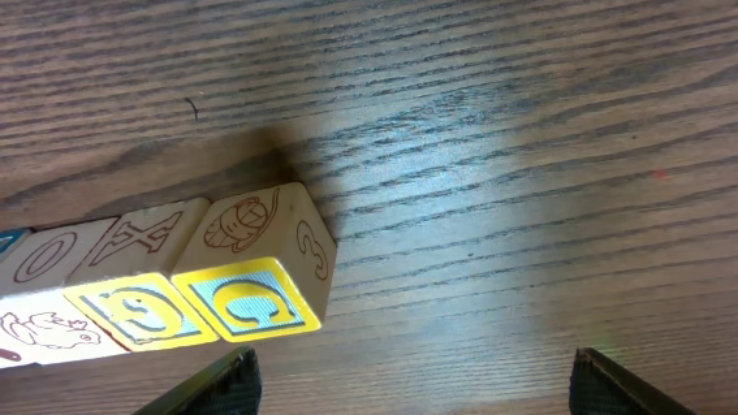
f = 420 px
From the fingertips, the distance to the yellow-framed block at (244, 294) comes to 4.6 cm.
